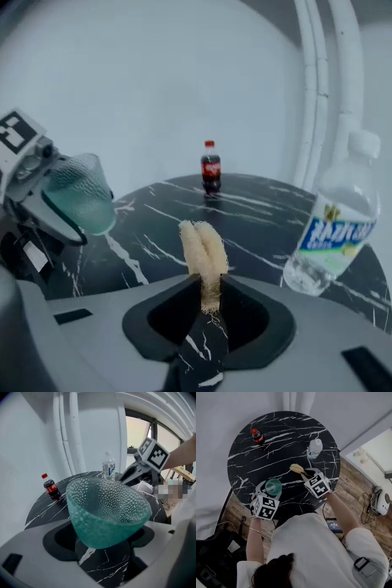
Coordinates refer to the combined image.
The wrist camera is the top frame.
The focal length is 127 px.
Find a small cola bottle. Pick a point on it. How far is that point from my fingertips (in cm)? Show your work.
Where the fingertips would meet: pixel (202, 272), depth ≈ 10.7 cm
Small cola bottle: pixel (209, 168), depth ≈ 36.1 cm
Ahead = object depth - fingertip depth = 36.1 - 10.7 = 25.4 cm
Right of the fingertips ≈ 0.6 cm
Down from the fingertips ≈ -18.0 cm
Straight-line distance = sqrt(ahead^2 + right^2 + down^2) = sqrt(25.4^2 + 0.6^2 + (-18.0)^2) = 31.1 cm
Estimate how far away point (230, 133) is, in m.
0.655
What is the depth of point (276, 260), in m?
0.197
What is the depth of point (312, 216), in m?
0.108
